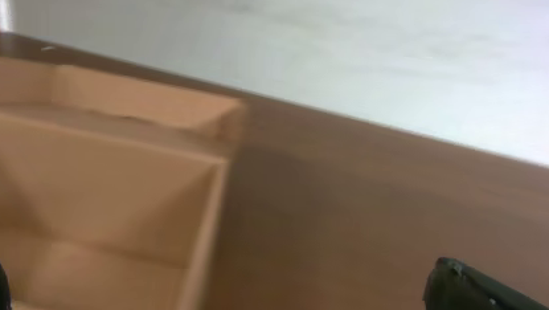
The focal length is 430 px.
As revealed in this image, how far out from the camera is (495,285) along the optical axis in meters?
0.084

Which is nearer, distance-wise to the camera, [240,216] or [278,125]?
[240,216]

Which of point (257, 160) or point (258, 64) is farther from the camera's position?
point (258, 64)

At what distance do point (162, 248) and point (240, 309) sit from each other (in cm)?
7.3

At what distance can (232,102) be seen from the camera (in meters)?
0.408

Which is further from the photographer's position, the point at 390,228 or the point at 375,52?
the point at 375,52

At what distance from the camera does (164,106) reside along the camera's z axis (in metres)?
0.407

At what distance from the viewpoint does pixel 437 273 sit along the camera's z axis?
0.325ft

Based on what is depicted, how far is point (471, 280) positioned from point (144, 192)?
246mm

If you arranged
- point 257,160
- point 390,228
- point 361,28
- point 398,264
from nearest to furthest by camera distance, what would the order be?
point 398,264
point 390,228
point 257,160
point 361,28

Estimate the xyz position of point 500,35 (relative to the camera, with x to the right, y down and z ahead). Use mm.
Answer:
(277, -149, 555)

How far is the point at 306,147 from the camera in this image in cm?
53.2

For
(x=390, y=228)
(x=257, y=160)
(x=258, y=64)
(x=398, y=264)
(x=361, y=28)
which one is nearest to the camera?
(x=398, y=264)

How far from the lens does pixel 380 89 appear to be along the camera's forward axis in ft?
2.012

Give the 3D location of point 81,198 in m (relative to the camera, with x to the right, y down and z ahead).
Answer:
(-0.141, 0.032, 0.303)

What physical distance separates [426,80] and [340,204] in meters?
0.252

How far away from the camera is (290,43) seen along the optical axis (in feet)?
1.979

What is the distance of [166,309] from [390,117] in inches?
17.30

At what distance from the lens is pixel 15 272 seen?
29.2 cm

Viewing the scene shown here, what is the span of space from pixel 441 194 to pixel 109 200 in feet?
1.194

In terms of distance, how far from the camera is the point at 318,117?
61.4cm

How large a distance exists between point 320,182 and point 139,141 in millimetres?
241

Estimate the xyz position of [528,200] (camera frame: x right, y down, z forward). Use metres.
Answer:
(0.288, 0.051, 0.530)
